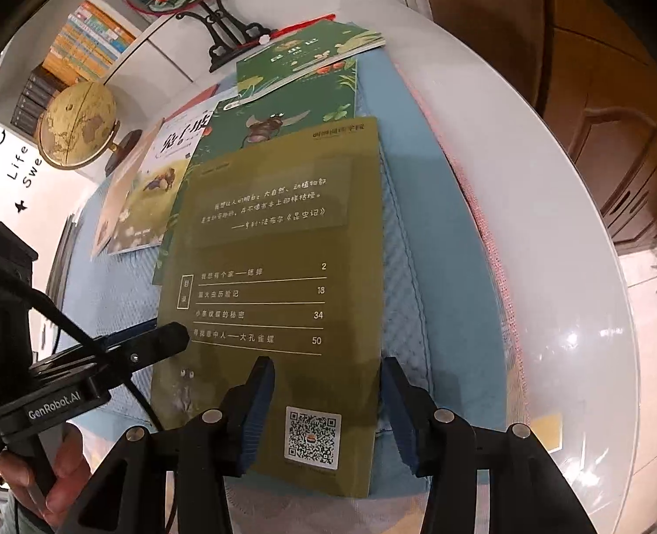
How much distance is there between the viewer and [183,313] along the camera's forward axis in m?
0.197

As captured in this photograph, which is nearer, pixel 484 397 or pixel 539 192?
pixel 484 397

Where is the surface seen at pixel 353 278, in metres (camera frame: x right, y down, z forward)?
(0.015, 0.007, 0.164)

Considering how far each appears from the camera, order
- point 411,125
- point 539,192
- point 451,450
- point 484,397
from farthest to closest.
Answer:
point 411,125 > point 539,192 > point 484,397 > point 451,450

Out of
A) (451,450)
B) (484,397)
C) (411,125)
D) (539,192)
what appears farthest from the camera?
(411,125)

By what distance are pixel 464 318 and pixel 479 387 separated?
0.142 feet

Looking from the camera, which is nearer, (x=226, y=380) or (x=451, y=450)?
(x=451, y=450)

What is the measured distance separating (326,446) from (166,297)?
0.185m

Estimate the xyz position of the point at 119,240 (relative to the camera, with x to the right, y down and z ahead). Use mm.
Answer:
(-278, -43, 281)

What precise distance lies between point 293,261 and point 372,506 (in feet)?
0.533

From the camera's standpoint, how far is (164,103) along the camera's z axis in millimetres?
448

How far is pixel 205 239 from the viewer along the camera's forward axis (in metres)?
0.219

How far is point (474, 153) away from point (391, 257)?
12.1 centimetres

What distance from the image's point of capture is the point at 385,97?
8.83 inches

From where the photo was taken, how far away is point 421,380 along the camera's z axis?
0.137 meters

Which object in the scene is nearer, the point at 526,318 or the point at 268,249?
the point at 526,318

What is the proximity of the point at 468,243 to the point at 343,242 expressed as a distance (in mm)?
83

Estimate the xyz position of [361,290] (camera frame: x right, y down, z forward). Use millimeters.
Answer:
(20, 14, 160)

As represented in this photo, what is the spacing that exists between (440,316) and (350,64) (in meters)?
0.302

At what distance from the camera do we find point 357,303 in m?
0.158

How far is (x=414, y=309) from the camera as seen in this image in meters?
0.155

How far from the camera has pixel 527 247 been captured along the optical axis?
0.148 meters

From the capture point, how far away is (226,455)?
2.38 inches
